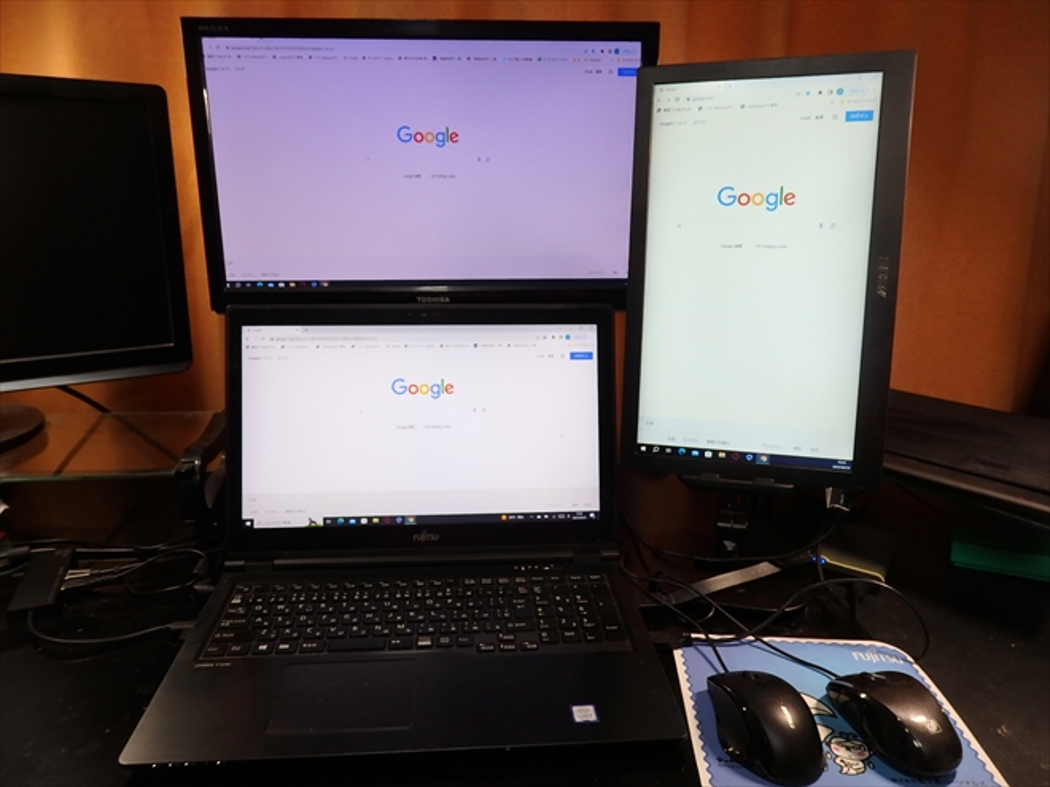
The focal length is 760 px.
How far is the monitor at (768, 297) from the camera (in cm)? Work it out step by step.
Edge pixels: (777, 60), (748, 485)
Physical size ≈ 38.8 cm
Size in the image = √((777 - 748)² + (485 - 60)²) = 426 px
Depth = focal length · physical size / size in the image = 760 · 38.8 / 426 = 69.2 cm
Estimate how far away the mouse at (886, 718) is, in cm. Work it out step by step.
Edge pixels: (857, 673), (951, 775)
Physical size ≈ 10.3 cm
Size in the image = √((951 - 857)² + (775 - 673)²) = 139 px
Depth = focal length · physical size / size in the image = 760 · 10.3 / 139 = 56.3 cm
